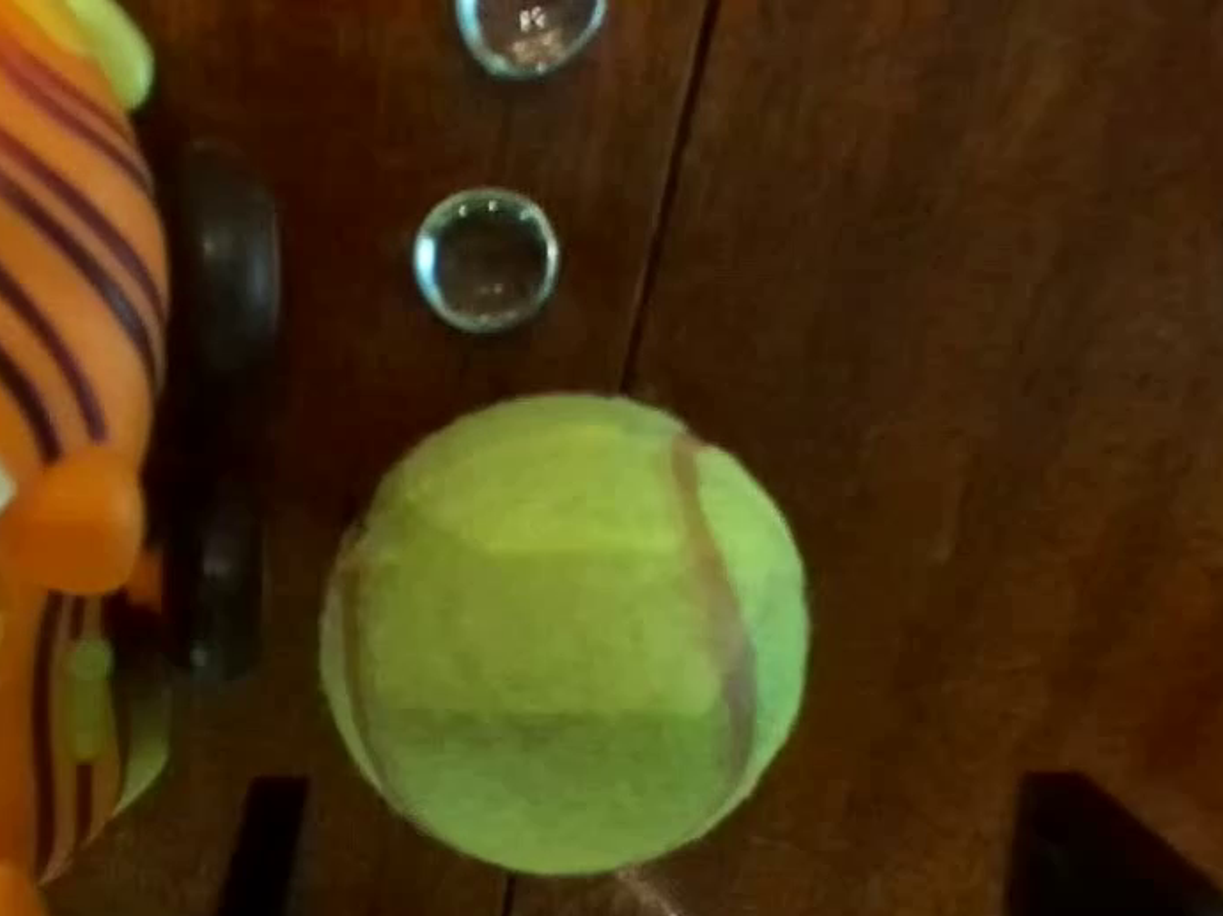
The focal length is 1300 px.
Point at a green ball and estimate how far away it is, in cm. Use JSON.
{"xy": [562, 613], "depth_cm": 14.4}
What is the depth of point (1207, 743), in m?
0.244
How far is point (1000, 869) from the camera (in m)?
0.253
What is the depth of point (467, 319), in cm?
17.6
